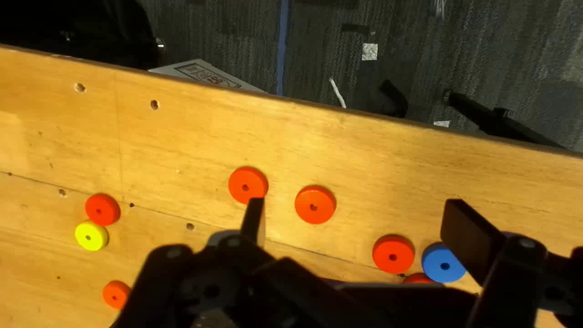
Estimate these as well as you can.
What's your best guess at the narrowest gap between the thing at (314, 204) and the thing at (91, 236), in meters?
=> Approx. 0.234 m.
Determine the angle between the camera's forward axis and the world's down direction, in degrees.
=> Approx. 24 degrees.
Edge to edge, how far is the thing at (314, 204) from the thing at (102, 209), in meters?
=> Approx. 0.206 m.
